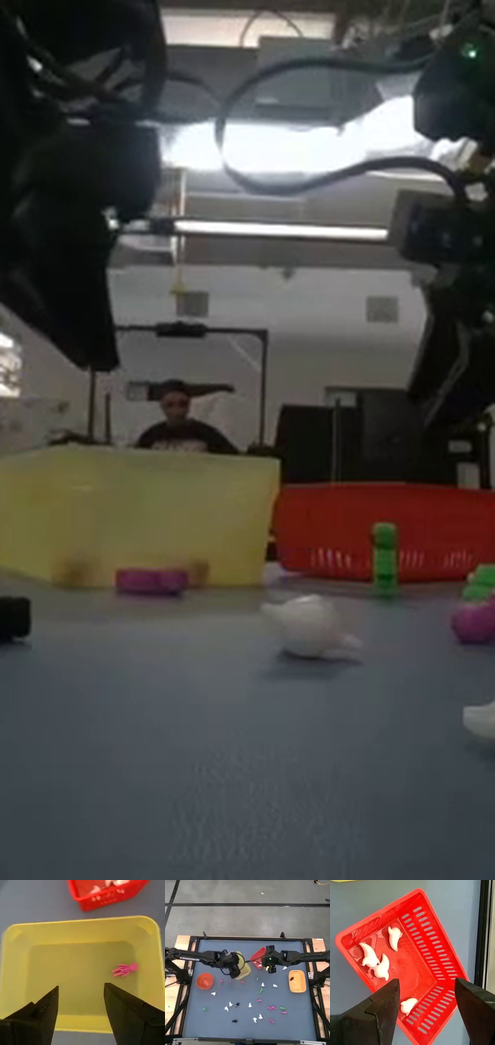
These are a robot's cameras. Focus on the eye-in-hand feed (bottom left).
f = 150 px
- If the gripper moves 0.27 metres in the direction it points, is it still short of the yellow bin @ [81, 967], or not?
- No.
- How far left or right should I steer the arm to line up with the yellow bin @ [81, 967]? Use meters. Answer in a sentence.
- The horizontal offset in the image from the tool tip to the yellow bin @ [81, 967] is 0.016 metres to the right.
